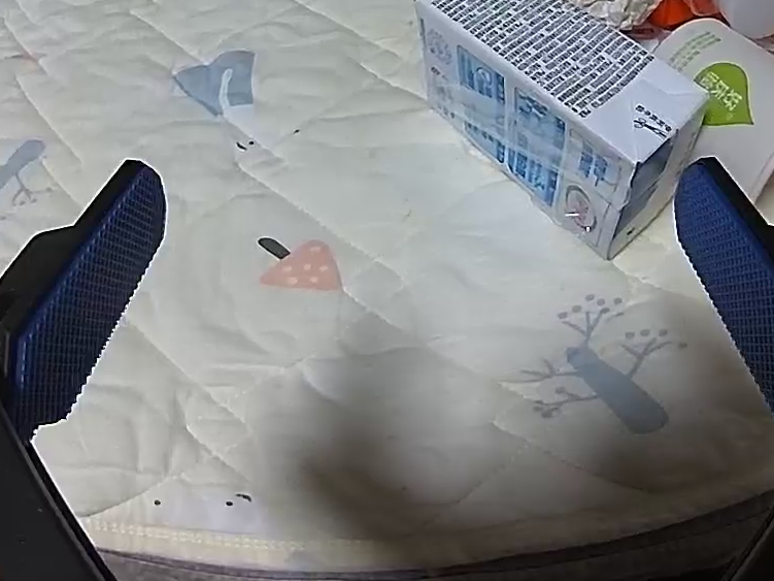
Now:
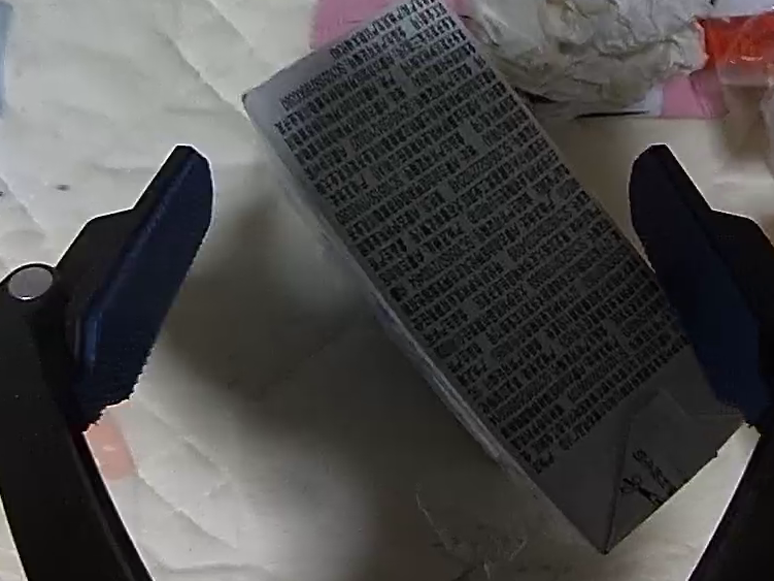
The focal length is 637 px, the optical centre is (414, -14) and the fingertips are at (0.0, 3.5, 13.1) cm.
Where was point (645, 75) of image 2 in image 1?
[630, 3]
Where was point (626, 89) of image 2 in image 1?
[623, 14]
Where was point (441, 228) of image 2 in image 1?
[511, 24]
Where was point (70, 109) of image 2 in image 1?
[297, 96]
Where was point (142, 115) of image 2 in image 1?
[343, 95]
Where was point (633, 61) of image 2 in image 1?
[618, 0]
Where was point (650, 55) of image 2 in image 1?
out of view
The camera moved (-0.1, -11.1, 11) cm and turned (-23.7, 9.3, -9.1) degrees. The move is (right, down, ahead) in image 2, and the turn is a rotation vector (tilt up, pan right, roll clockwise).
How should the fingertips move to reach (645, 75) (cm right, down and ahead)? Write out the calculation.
Same point in image 1: (630, 3)
Lens distortion: small
Corrected for the turn = (630, 3) rotated by (23.7, -9.3, 9.1) degrees = (545, -240)
Disparity in y = -240 − 75 = -315 px
Pixels from centre = -240 − (-14) = -226 px
Depth = (focal length × move down − pixels from centre × move ahead) ÷ disparity = (637 × (-11.1) − (-226) × 11) ÷ (-315) = (-7070.7 − (-2486)) ÷ (-315) = -4584.7 ÷ (-315) = 14.6 cm
Right of the camera ≈ 5.6 cm
Down from the camera ≈ 2.1 cm
Offset = (right, down, depth) − fingertips = (5.6, 2.1, 14.6) − (0.0, 3.5, 13.1) = (5.6, -1.4, 1.5) cm
If I closed now, would that point be between the fingertips? no
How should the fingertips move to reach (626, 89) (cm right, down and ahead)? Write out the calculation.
Same point in image 1: (623, 14)
Lens distortion: small
Corrected for the turn = (623, 14) rotated by (23.7, -9.3, 9.1) degrees = (536, -229)
Disparity in y = -229 − 89 = -318 px
Pixels from centre = -229 − (-14) = -215 px
Depth = (focal length × move down − pixels from centre × move ahead) ÷ disparity = (637 × (-11.1) − (-215) × 11) ÷ (-318) = (-7070.7 − (-2365)) ÷ (-318) = -4705.7 ÷ (-318) = 14.8 cm
Right of the camera ≈ 5.2 cm
Down from the camera ≈ 2.5 cm
Offset = (right, down, depth) − fingertips = (5.2, 2.5, 14.8) − (0.0, 3.5, 13.1) = (5.2, -1.0, 1.7) cm
If I closed now, would that point be between the fingertips? no
